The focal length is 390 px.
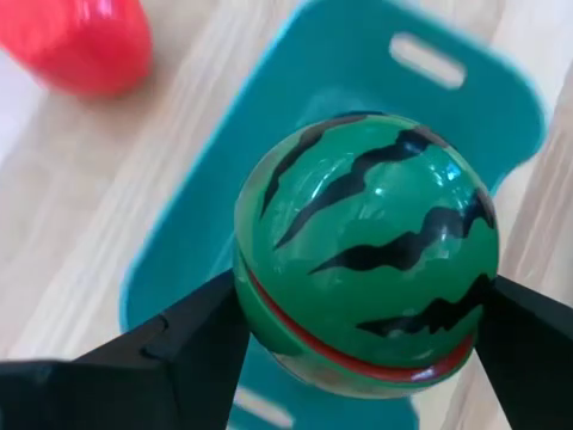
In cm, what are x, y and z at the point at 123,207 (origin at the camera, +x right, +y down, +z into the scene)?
(-7.3, -0.3, 18.4)

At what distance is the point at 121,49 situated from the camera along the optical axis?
162mm

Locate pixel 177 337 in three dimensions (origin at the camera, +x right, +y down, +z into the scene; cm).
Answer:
(-1.9, 2.1, 6.9)

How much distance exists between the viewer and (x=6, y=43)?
0.148 meters

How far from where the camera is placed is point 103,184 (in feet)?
0.610

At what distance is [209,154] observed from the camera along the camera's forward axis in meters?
0.129

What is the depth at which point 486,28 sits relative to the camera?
7.98 inches

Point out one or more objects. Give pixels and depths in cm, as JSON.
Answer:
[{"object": "watermelon ball", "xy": [367, 245], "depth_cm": 6.7}]

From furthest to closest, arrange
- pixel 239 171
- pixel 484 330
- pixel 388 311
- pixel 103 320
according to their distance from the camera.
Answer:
1. pixel 103 320
2. pixel 239 171
3. pixel 484 330
4. pixel 388 311

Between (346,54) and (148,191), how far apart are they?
10.9 centimetres

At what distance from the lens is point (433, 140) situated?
0.253 feet

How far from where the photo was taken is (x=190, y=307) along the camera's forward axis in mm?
81

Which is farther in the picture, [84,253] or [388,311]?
[84,253]

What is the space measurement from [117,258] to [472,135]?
0.168 metres

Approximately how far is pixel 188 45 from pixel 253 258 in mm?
159

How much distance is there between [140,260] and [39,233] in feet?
0.277

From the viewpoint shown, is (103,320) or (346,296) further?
(103,320)

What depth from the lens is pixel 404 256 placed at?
67mm
